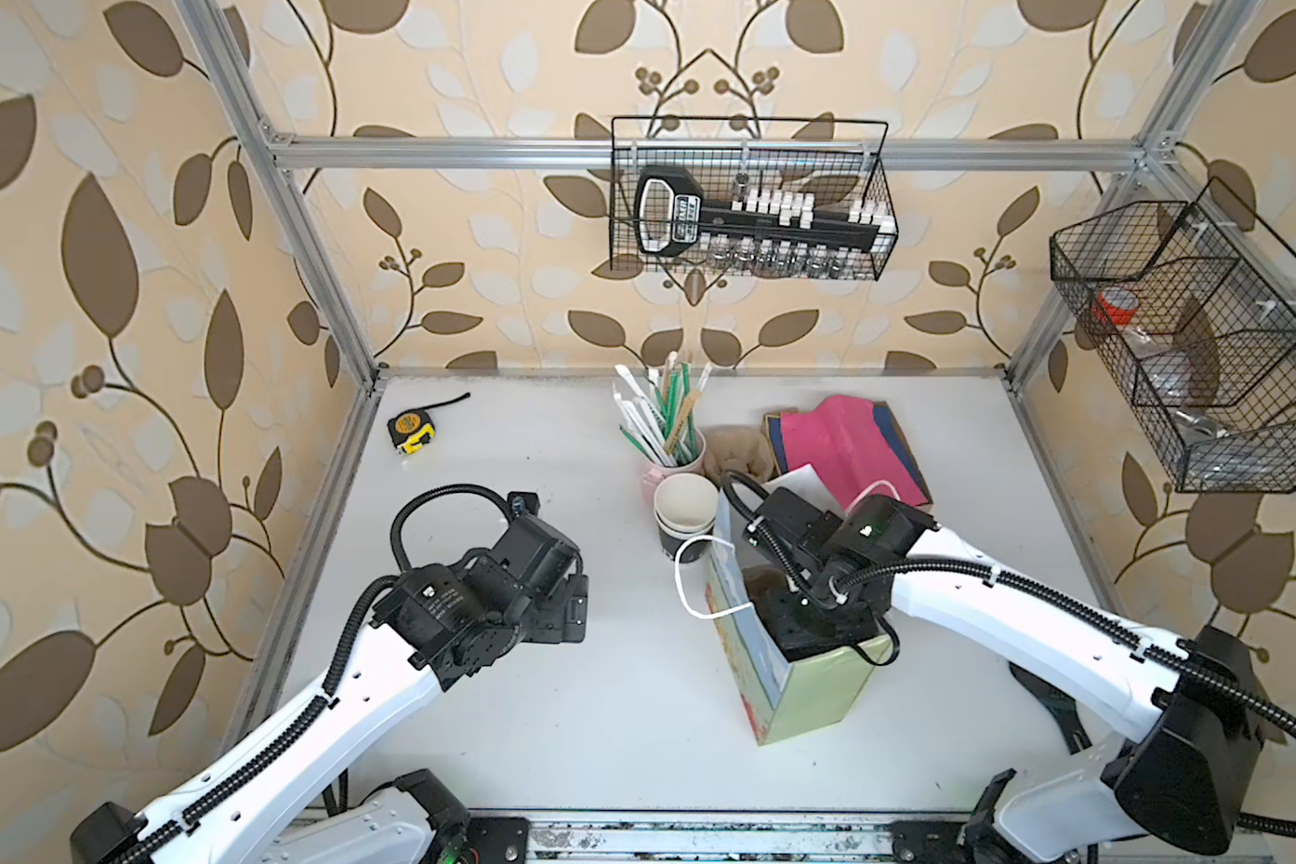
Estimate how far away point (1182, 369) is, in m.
0.801
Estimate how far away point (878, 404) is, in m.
1.101
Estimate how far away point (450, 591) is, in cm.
51.4
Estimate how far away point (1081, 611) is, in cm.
47.2
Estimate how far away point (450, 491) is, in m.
0.699
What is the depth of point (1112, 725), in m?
0.456
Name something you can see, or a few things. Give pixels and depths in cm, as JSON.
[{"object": "side black wire basket", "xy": [1189, 323], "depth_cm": 82.5}, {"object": "yellow black tape measure", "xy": [412, 431], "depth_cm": 111.0}]
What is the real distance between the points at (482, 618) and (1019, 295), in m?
1.028
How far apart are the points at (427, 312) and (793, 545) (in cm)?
82.8
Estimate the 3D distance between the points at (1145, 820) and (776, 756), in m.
0.426
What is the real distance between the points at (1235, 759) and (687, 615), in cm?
40.1
